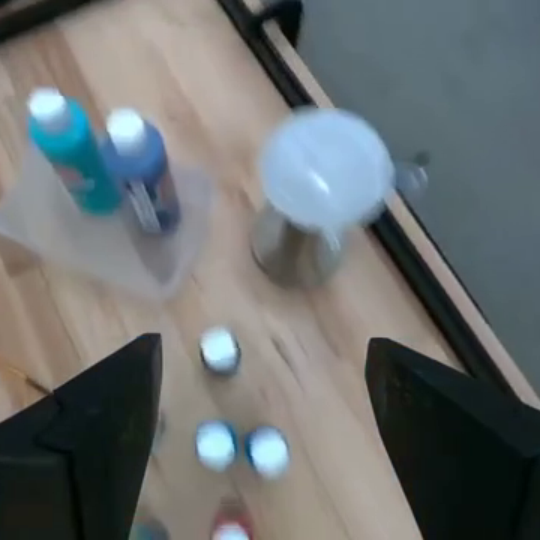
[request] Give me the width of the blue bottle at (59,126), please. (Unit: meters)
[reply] roughly 0.041 m
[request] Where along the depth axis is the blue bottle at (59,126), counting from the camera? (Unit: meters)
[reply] Roughly 0.383 m from the viewpoint.
